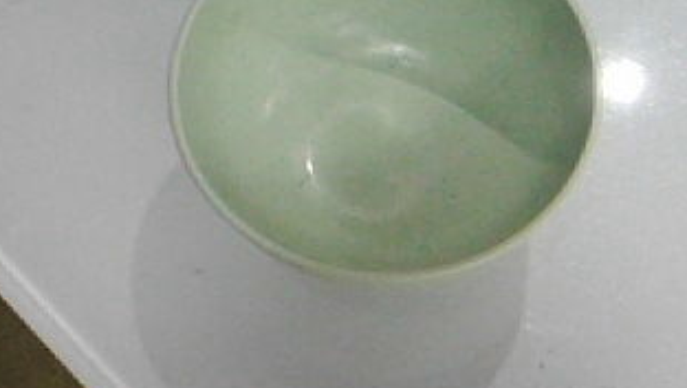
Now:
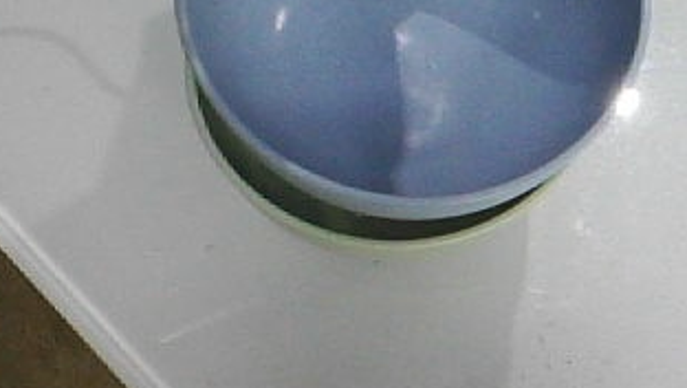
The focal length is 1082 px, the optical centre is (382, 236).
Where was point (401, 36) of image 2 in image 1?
moved
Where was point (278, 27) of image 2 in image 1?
moved
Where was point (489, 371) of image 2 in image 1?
out of view
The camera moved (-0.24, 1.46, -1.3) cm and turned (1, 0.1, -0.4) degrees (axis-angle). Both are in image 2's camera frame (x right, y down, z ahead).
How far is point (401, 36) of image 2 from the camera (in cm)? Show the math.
Same point in image 1: it moved, so can't triangulate
Estimated depth ≈ 38.3 cm
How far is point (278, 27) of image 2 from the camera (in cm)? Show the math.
Same point in image 1: it moved, so can't triangulate
Estimated depth ≈ 36.9 cm
